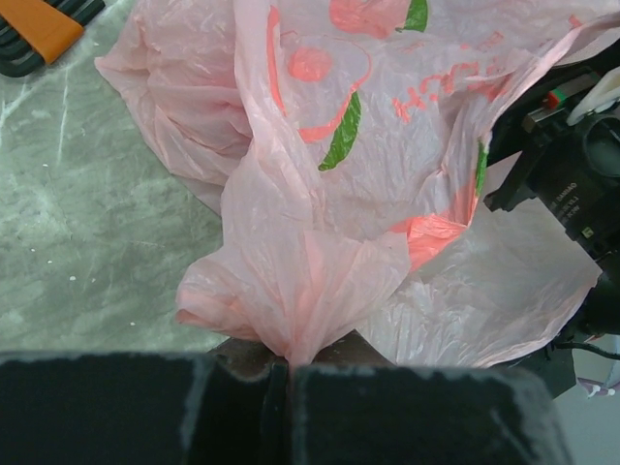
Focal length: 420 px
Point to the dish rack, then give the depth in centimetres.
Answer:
There isn't a dish rack in this view.
Compute the norm of the vector from the spot at pixel (572, 330) to the spot at pixel (574, 232).
Answer:
~30.7cm
